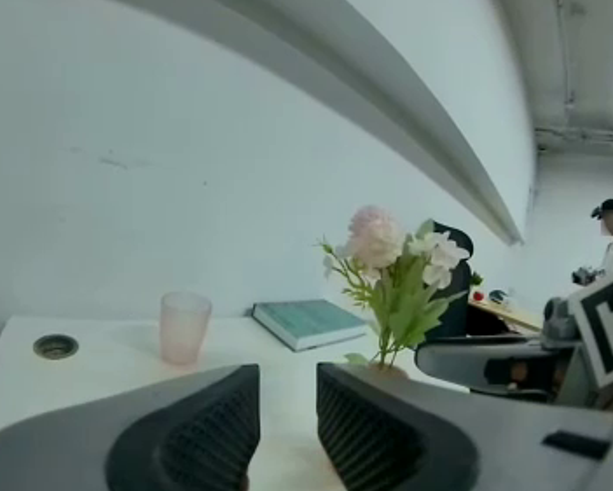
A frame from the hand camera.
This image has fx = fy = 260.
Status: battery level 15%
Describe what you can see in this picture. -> A gripper with two dark, ridged fingers reaches over a white table holding a pinkish cup, a teal book and an arrangement of pink and white flowers. Behind the table is a plain pale wall. On the right, more equipment and part of a person in a dark cap can be seen.
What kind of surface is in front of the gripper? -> It is a white tabletop set against a pale wall.
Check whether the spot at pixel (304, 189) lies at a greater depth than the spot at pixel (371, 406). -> yes
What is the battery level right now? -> The battery level is 15%.
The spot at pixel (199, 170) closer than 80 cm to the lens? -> yes
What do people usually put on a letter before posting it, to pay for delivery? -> A postage stamp
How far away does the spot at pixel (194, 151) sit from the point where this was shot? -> about 46.5 cm
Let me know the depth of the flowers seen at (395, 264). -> about 25.2 cm
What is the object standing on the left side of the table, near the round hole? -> A translucent pink cup
